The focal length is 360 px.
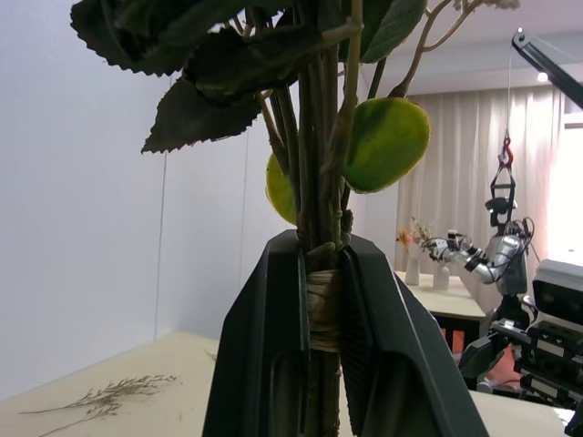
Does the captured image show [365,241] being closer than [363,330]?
No

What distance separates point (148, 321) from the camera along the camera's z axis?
71.9 centimetres

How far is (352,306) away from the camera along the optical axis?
70 mm

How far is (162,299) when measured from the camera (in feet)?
2.451

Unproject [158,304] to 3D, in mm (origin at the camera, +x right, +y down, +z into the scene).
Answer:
(-274, 174, 735)

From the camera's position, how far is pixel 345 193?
0.295 ft

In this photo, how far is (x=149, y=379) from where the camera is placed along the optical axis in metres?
0.579

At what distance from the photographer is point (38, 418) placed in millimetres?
447

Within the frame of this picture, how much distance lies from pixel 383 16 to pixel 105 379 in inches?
25.30

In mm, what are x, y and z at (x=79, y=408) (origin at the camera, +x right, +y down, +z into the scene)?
(-284, 254, 476)

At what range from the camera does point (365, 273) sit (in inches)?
2.89

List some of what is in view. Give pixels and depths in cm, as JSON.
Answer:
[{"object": "bound stem", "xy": [322, 309], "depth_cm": 7.8}]

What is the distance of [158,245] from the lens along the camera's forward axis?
28.55 inches

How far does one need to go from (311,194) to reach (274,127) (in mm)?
22

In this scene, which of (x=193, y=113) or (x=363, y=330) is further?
(x=193, y=113)

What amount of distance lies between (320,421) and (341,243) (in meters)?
0.045

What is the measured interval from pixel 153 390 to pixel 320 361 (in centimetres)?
55.9
